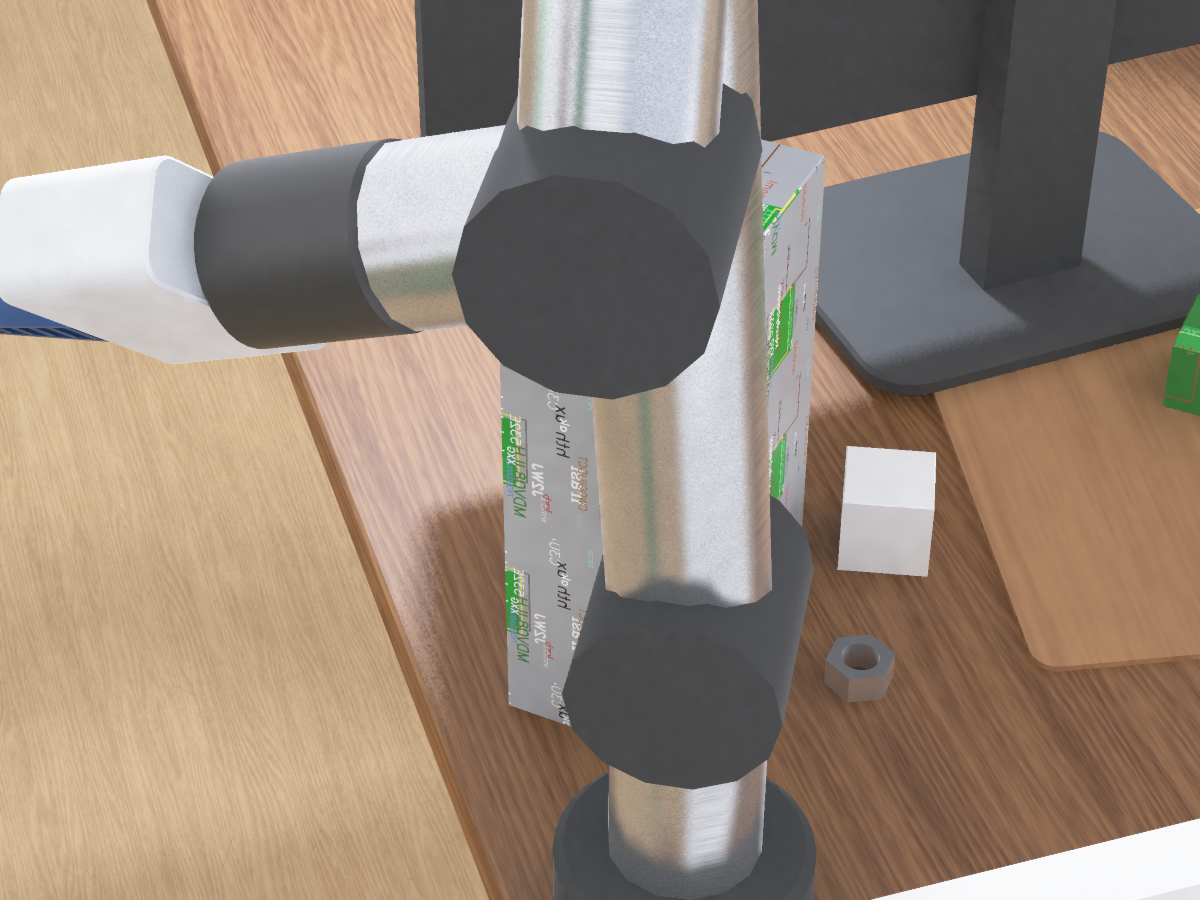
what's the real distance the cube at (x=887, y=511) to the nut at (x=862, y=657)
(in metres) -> Roughly 0.068 metres
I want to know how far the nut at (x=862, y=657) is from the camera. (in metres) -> Roughly 1.146 metres
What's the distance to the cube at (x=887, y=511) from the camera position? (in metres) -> Roughly 1.174 metres
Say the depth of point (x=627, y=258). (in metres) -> Roughly 0.748 metres
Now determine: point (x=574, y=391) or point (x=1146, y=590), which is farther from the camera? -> Point (x=1146, y=590)
